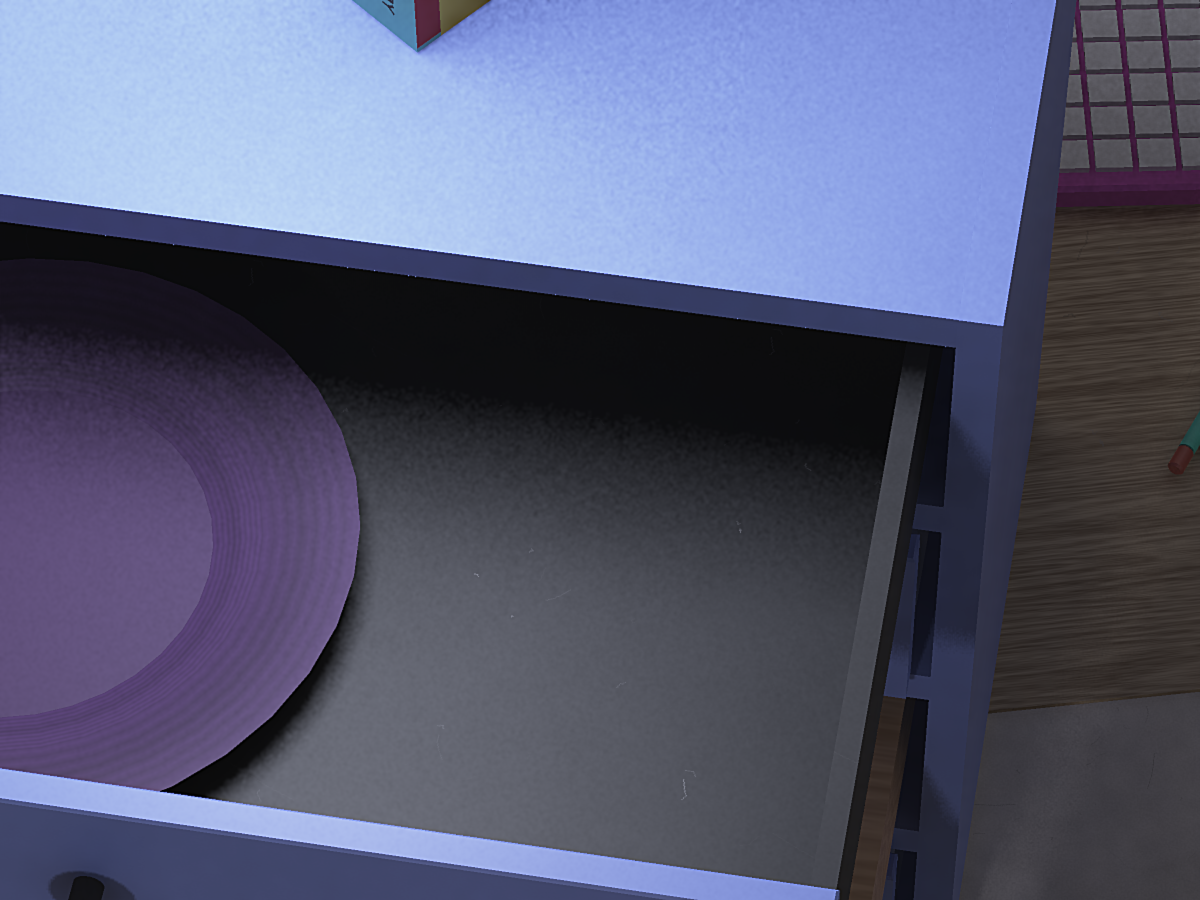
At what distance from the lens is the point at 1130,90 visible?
7.156 feet

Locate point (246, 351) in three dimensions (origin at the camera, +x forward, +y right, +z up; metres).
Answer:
(1.686, -0.122, 0.034)

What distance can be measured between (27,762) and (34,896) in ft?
0.213

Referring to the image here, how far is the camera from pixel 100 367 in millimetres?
1690

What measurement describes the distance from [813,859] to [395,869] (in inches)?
6.27

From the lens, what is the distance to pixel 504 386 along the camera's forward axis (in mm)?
1693

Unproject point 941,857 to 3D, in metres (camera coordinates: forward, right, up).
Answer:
(1.840, 0.128, -0.153)

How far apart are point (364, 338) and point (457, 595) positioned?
0.376 ft

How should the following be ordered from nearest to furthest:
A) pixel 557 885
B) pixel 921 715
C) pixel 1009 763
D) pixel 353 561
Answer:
pixel 557 885, pixel 353 561, pixel 921 715, pixel 1009 763

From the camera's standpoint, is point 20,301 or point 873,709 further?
point 20,301

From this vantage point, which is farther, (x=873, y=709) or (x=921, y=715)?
(x=921, y=715)

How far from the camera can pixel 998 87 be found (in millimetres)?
1639

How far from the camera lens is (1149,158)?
215.4 cm

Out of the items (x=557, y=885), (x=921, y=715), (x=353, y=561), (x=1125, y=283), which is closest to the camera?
(x=557, y=885)

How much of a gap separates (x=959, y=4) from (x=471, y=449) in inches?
8.85

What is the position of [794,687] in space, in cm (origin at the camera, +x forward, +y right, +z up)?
(161.7, 6.4, -7.8)

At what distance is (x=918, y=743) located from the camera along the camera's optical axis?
1853 mm

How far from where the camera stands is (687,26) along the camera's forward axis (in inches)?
65.24

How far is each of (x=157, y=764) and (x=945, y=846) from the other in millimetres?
371

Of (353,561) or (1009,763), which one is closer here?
(353,561)

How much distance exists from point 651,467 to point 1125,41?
23.66 inches

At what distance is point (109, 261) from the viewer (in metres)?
1.728

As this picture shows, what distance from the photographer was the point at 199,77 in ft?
5.401
